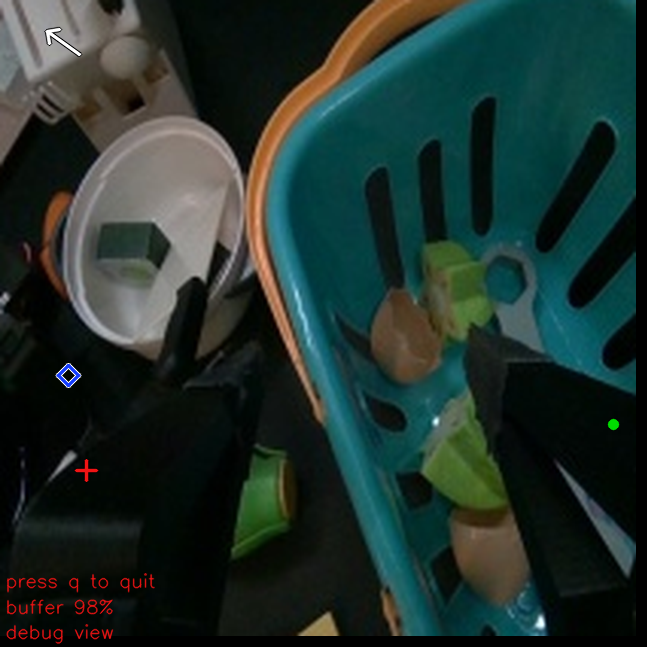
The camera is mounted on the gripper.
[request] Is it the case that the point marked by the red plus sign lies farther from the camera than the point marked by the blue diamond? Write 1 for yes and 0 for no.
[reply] 0
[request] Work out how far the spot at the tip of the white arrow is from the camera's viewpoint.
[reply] around 33.4 cm
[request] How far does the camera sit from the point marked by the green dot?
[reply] around 8.4 cm
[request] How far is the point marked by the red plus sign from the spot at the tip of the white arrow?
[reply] around 33.7 cm
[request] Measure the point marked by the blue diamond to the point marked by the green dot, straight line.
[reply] around 36.7 cm
